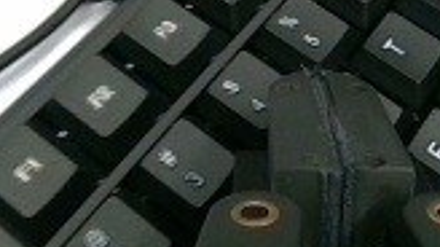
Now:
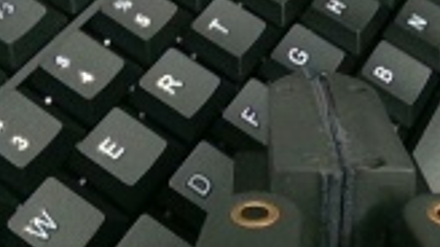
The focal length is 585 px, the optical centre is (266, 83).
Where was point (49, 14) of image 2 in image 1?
[212, 33]
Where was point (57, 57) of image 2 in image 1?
[225, 82]
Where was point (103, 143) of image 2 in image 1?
hidden
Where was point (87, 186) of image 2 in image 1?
hidden
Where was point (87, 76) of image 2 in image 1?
[258, 104]
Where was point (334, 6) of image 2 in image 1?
out of view
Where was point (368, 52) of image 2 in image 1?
out of view
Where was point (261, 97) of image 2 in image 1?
out of view
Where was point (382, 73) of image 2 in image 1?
out of view
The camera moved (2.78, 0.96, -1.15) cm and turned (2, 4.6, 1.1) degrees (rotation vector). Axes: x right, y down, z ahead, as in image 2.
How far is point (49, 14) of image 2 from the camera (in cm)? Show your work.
Match in image 1: (212, 33)
Lens distortion: small
With the camera's turn undone = (212, 33) rotated by (-2, -4.6, -1.1) degrees = (164, 55)
Parallax in x = 164 - 49 = 115 px
Pixels from centre = 164 - 266 = -102 px
Depth = (focal length * move right - pixels from centre * move ahead) / parallax = (585 * 2.78 - (-102) * (-1.15)) / 115 = (1626.3 - 117.3) / 115 = 1509 / 115 = 13.1 cm
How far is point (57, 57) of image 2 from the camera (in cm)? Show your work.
Match in image 1: (225, 82)
Lens distortion: small
With the camera's turn undone = (225, 82) rotated by (-2, -4.6, -1.1) degrees = (178, 104)
Parallax in x = 178 - 57 = 121 px
Pixels from centre = 178 - 266 = -88 px
Depth = (focal length * move right - pixels from centre * move ahead) / parallax = (585 * 2.78 - (-88) * (-1.15)) / 121 = (1626.3 - 101.2) / 121 = 1525.1 / 121 = 12.6 cm
